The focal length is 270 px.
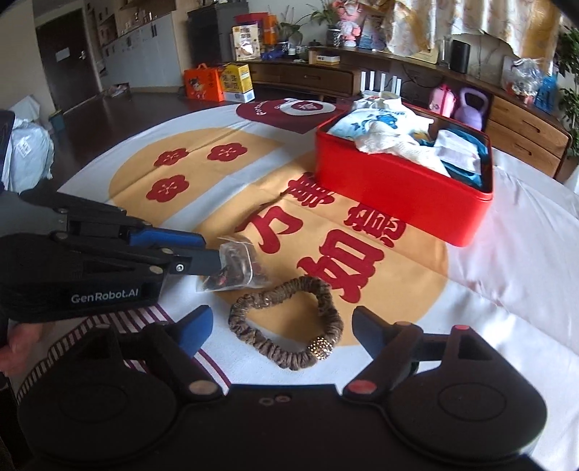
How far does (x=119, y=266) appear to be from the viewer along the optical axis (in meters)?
0.10

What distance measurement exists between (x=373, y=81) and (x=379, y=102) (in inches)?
61.78

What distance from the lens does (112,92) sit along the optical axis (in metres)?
3.34

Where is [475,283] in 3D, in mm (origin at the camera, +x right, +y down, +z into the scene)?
(164, 31, 187)

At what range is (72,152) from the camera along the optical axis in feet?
5.94

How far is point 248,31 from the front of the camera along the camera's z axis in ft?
5.26

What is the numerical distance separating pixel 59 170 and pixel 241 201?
234.9cm

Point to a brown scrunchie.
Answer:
(290, 322)

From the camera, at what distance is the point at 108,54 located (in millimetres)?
2851

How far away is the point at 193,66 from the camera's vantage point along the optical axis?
208.8 centimetres

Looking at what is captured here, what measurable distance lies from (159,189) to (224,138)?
0.14 m

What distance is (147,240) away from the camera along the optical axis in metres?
0.17

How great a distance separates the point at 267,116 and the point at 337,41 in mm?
1485

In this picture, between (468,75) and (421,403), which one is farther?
(468,75)

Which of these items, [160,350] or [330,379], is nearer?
[160,350]

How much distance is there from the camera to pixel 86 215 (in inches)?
5.40

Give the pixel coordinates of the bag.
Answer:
[235, 269]

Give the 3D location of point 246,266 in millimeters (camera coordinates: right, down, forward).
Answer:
(-26, 13, 189)

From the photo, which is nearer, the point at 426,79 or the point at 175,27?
the point at 426,79
